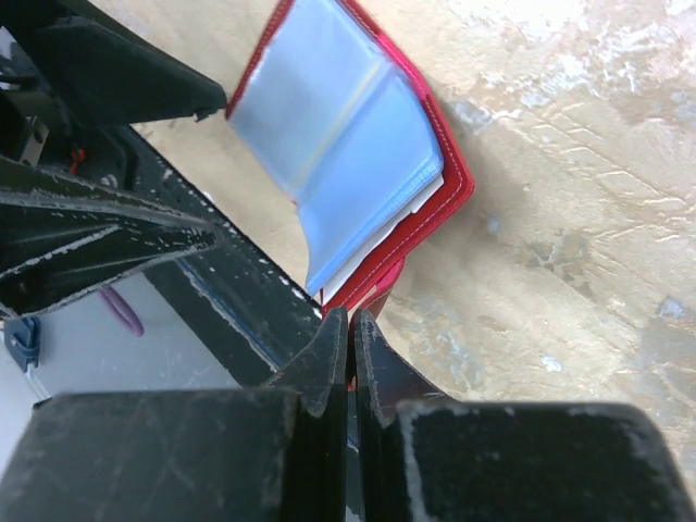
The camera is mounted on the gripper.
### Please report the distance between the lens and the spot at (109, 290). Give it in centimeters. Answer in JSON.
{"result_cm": 42.2}

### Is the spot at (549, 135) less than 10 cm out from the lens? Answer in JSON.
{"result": false}

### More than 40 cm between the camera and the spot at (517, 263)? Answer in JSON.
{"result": false}

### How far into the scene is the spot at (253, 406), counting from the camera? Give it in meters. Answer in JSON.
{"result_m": 0.033}

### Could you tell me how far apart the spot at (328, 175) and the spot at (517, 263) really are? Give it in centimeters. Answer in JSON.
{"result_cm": 10.2}

